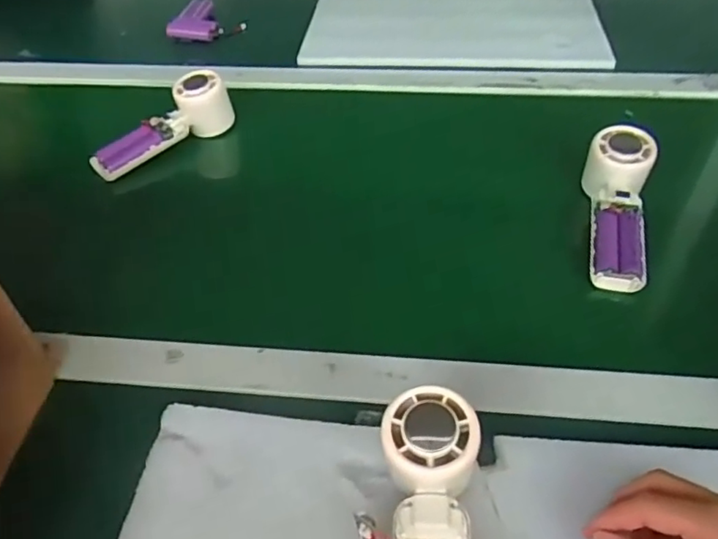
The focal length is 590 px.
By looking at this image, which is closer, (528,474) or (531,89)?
(528,474)

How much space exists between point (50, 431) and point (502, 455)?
0.308 m

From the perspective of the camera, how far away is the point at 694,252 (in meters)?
0.881

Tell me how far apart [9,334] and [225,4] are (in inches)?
26.58

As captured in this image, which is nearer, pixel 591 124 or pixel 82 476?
pixel 82 476

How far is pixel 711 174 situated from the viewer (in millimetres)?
768

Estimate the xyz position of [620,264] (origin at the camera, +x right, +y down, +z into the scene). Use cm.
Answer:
(21.6, -0.5, 48.6)

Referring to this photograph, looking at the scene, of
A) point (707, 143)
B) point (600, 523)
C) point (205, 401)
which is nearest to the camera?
point (600, 523)

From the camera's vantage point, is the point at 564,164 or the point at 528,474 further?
the point at 564,164

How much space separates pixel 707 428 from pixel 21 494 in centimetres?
45.7

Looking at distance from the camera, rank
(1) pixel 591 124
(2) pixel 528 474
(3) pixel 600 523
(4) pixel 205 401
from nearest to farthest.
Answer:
(3) pixel 600 523 < (2) pixel 528 474 < (4) pixel 205 401 < (1) pixel 591 124

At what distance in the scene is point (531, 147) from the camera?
715 millimetres

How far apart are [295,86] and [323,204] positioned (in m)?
0.219

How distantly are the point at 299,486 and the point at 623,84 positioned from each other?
0.607 m

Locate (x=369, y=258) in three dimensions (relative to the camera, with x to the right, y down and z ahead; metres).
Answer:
(0.017, -0.016, 0.904)

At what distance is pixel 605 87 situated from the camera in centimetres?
69.8

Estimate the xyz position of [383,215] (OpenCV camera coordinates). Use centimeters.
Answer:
(3.6, -8.1, 87.8)

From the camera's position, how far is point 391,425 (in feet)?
1.119

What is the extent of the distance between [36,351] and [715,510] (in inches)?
17.54

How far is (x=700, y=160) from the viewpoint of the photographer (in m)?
0.764

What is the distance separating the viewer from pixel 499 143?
0.737 m

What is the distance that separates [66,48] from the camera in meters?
0.864

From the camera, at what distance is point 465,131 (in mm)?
765
